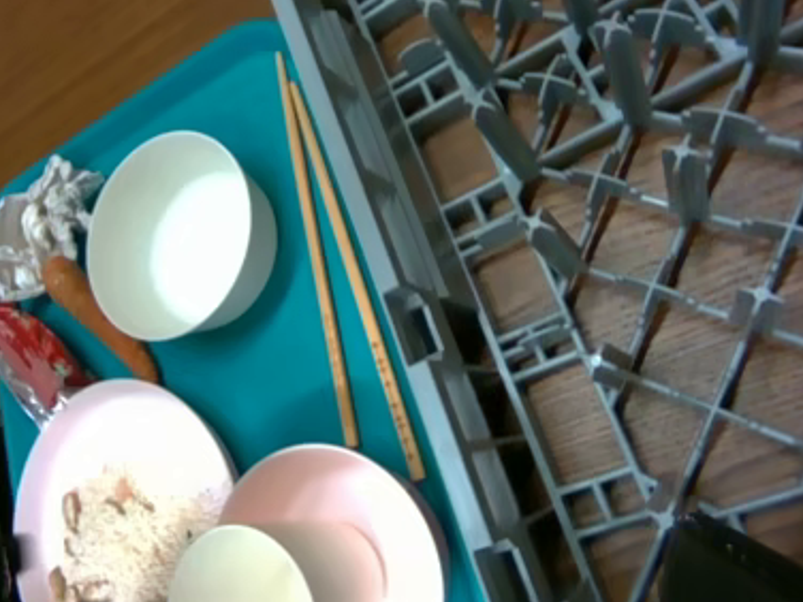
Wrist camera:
If the image were cropped to keep only x >= width / 2, would the part of the white plate seen at column 127, row 423 be cut out?
=> yes
Before grasping, the arm should get the red packet seen at column 41, row 372 into the image centre. Should the camera yaw right or left?
=> left
